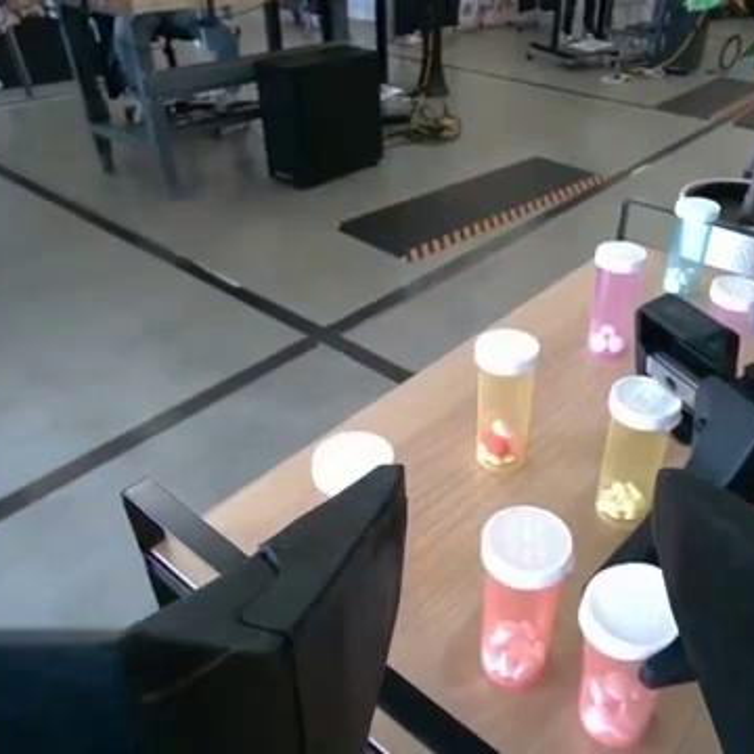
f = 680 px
aim check on the white cap near (629,627), tolerance 3 cm
=> No.
aim check on the yellow bottle near (641,405), tolerance 4.7 cm
=> No.
aim check on the pink translucent medicine bottle near (526,535), tolerance 3 cm
=> No.
What's the remaining forward stroke to the pink translucent medicine bottle near (526,535)?
=> 7.3 cm.
gripper pushed 32 cm where it points... still short of the yellow bottle near (641,405)?
=> No.
Approach-axis distance from fingertips to the white cap near (629,627), please.
=> 4.7 cm.
